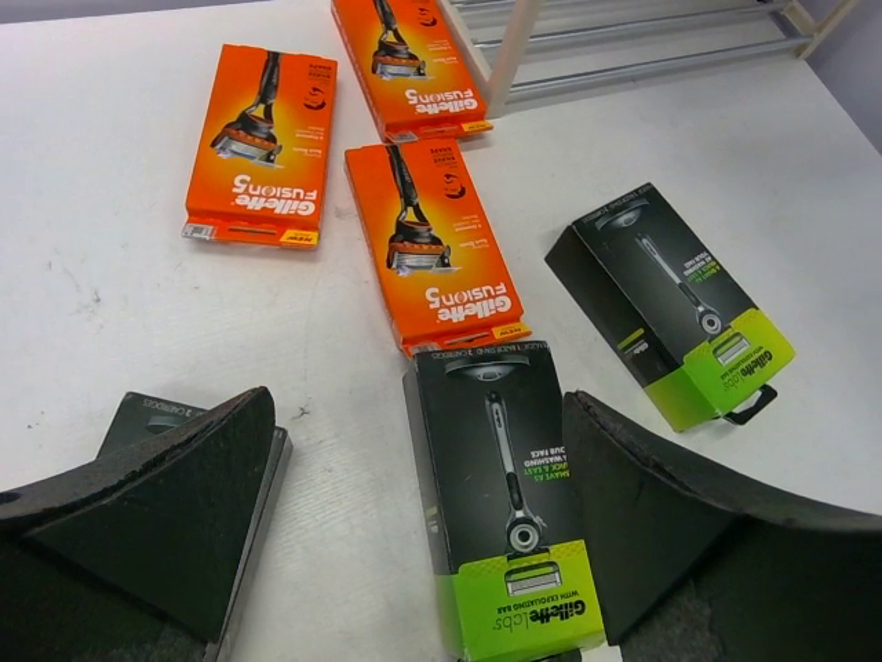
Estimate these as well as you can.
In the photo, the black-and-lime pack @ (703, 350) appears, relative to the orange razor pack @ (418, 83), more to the right.
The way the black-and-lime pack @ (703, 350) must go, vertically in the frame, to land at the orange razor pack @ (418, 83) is up.
